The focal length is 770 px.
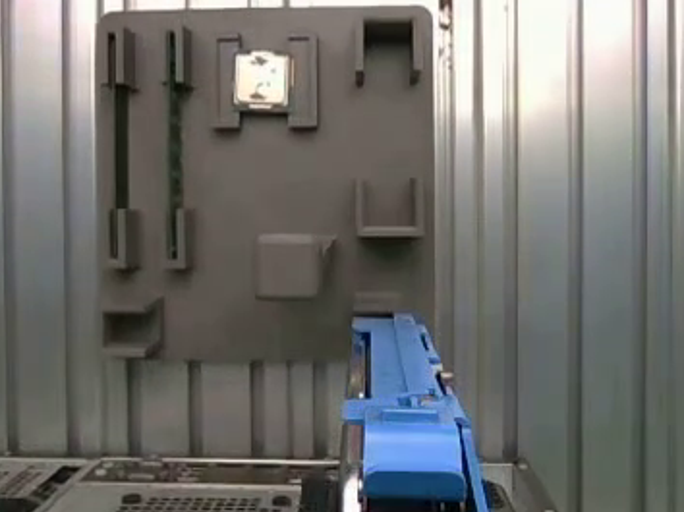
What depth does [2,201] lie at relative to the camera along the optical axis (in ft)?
1.607

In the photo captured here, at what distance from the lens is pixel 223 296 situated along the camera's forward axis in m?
0.478

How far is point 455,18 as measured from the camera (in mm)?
469

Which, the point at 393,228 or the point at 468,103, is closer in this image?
the point at 393,228

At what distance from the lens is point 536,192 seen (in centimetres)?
47.3

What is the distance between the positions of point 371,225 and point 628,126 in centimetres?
17.1

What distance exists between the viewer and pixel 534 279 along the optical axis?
0.476 m

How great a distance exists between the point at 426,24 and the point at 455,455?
37.0 cm

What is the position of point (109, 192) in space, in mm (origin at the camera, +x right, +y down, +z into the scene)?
(-142, -39, 467)

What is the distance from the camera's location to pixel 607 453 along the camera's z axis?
0.481 meters

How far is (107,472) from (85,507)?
52mm

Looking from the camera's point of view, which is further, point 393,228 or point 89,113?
point 89,113

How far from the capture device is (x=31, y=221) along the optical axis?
1.607 ft

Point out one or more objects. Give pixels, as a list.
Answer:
- grey fixture plate [273,306]

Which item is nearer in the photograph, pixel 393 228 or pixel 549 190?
pixel 393 228

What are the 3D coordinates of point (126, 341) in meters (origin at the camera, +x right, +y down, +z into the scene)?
(-0.128, 0.050, 0.458)

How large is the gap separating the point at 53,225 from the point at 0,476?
154mm

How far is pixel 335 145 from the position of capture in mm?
467
